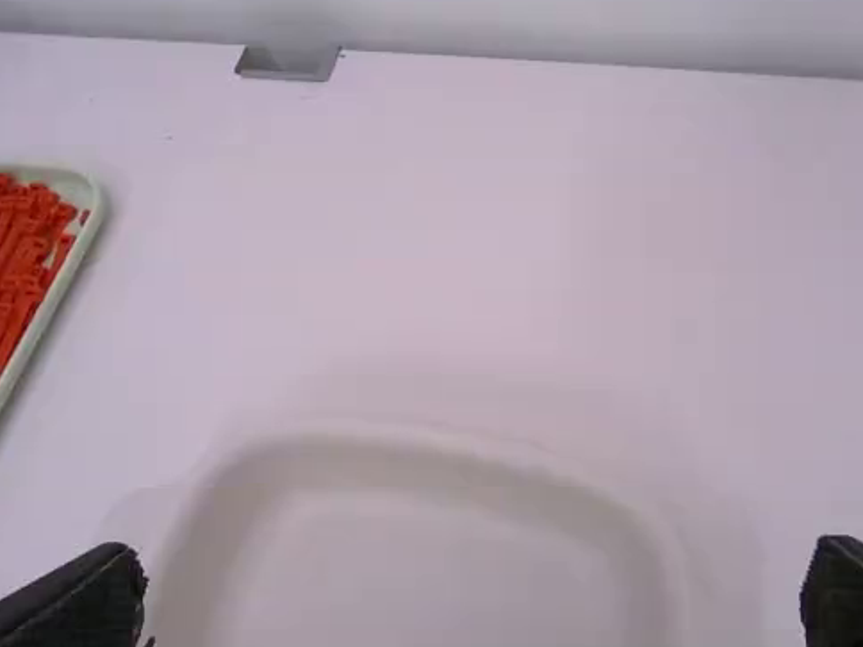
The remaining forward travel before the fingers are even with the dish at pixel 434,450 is 15.3 centimeters.
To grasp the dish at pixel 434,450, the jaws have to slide left.
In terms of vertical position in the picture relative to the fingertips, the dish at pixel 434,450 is further up.
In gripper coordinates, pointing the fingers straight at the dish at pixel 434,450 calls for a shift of 1.7 centimeters to the left and 9.0 centimeters down.
